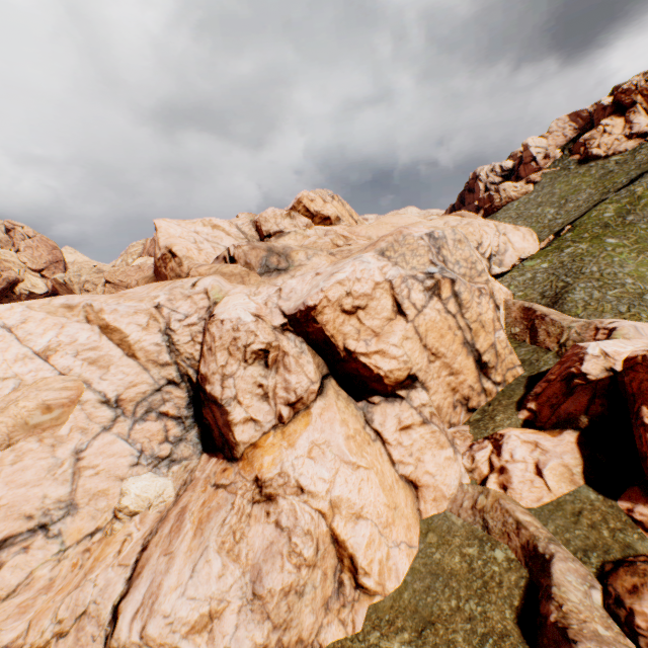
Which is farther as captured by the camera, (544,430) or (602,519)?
(544,430)

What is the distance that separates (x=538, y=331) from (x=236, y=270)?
96.4 ft

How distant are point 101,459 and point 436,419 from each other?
77.2 feet

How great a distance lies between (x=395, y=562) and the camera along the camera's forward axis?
16.7 meters

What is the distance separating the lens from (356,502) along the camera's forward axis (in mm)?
17781

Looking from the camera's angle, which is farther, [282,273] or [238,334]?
[282,273]

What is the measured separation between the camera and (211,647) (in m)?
13.7

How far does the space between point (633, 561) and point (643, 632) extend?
9.17 feet

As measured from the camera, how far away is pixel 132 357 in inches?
995

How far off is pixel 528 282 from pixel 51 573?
4971cm

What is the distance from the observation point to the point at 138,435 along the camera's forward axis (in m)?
24.5

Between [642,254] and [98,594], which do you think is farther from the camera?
[642,254]

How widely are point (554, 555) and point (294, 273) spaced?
83.8 ft

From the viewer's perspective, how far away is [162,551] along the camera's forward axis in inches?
701

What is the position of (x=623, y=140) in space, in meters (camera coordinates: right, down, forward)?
(60.43, -37.12, 65.44)

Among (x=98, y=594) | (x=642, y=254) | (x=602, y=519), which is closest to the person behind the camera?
(x=602, y=519)

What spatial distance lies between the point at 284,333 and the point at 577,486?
1973cm

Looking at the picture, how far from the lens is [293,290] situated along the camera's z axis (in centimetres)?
2761

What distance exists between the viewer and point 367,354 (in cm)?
2183

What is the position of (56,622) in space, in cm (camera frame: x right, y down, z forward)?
(-1379, 1536, 1669)

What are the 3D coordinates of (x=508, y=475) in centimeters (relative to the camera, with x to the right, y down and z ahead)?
(1101, 902, 1930)

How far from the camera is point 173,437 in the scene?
82.9 feet

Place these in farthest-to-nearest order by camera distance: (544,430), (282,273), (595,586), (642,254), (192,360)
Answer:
(642,254), (282,273), (192,360), (544,430), (595,586)
